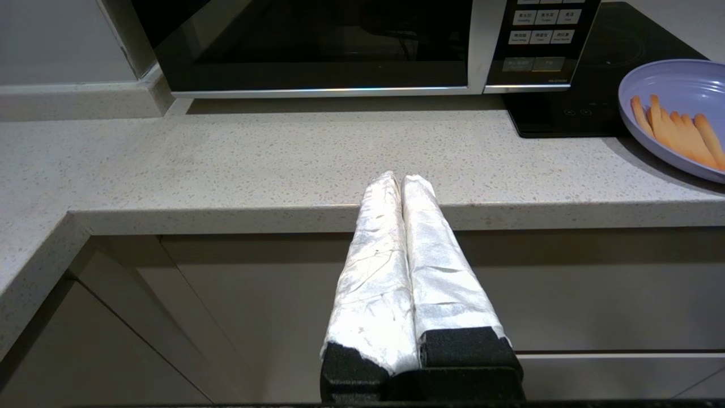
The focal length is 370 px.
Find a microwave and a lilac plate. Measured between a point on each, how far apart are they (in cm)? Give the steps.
Microwave: at (240, 49), depth ≈ 41.6 cm
Lilac plate: at (686, 81), depth ≈ 44.0 cm
Gap in the image plane ≈ 52.8 cm
Depth gap = 44.0 − 41.6 = 2.4 cm
Straight-line distance = √(gap in the image plane² + depth gap²) = √(52.8² + 2.4²) = 52.9 cm
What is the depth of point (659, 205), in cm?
34.9
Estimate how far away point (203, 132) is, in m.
0.463
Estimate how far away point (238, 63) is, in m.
0.428
